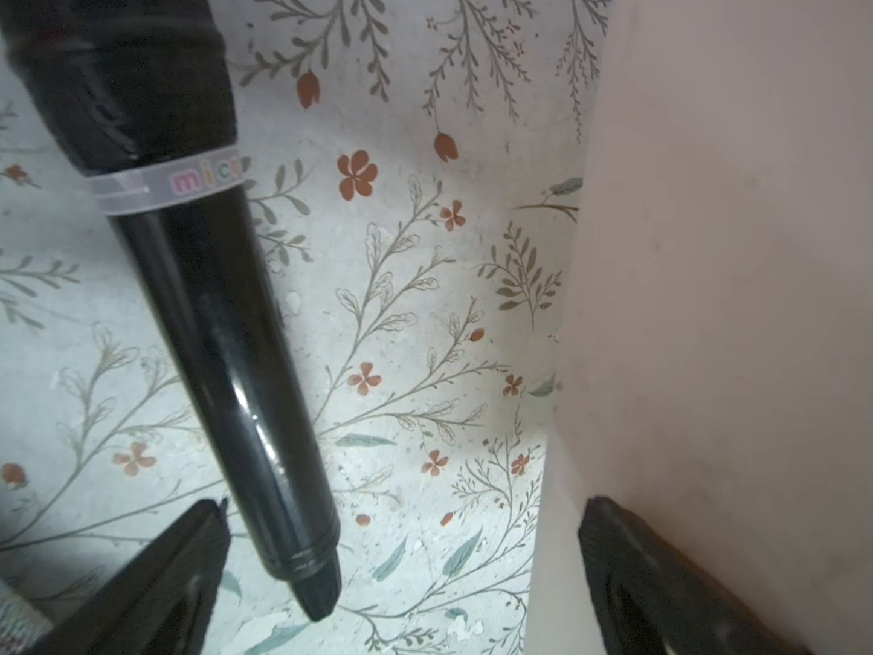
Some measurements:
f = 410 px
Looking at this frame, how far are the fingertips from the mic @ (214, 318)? From the end effector fingertips to the mic @ (214, 318) it is 7.1 cm.
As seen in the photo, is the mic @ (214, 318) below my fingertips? No.
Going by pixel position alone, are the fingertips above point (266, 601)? Yes.
